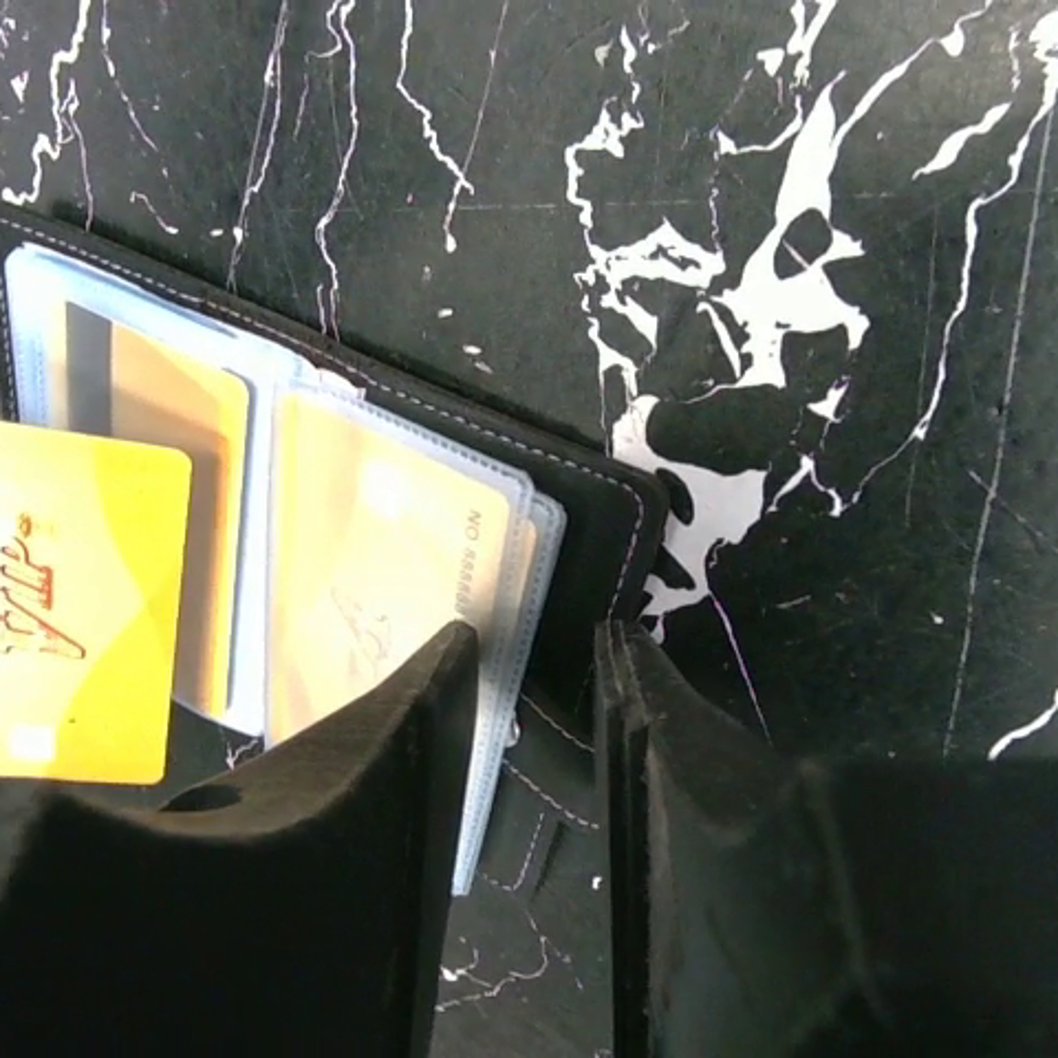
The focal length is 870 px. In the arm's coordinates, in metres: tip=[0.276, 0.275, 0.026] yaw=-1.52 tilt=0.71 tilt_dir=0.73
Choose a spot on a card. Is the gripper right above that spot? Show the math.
Card: pixel (23, 640)
Going straight down, the gripper lands at: (542, 628)
Offset right in the image ≈ -0.100 m
Offset up in the image ≈ -0.011 m
Image right, in the arm's axes = (cos(yaw), sin(yaw)) = (cos(-1.52), sin(-1.52)) = (0.051, -0.999)
Image up, in the arm's axes = (-sin(yaw), cos(yaw)) = (0.999, 0.051)
Move = offset right × image right + offset up × image up = -0.100 × (0.051, -0.999) + (-0.011) × (0.999, 0.051) = (-0.016, 0.099) m
Target = tip + move = (0.276, 0.275) + (-0.016, 0.099) = (0.260, 0.374) m
Length of the move = √((-0.016)² + 0.099²) = 0.100 m
Lined up (within 0.02 m)? 0.100 ≥ 0.02, so no
